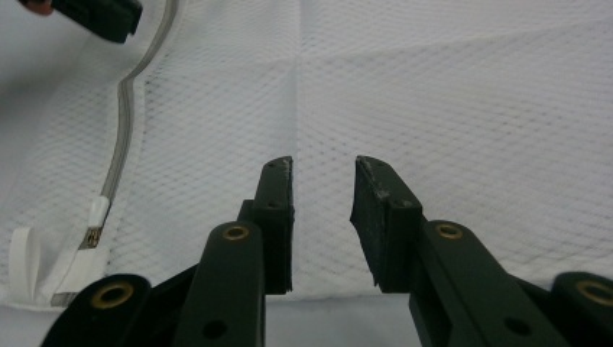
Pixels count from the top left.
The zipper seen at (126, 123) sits 23cm from the camera.
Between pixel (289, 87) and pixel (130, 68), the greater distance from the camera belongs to pixel (130, 68).
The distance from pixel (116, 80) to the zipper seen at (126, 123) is 5cm.
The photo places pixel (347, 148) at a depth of 18cm.
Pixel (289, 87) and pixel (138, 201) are 12cm apart.
